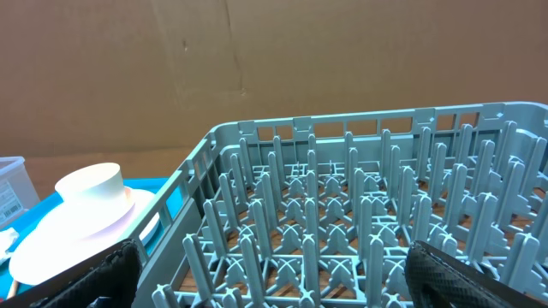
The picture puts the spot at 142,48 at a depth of 57.4 centimeters.
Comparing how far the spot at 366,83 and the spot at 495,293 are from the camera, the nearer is the spot at 495,293.
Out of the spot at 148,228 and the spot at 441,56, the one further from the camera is the spot at 441,56.
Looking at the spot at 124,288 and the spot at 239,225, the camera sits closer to the spot at 124,288.
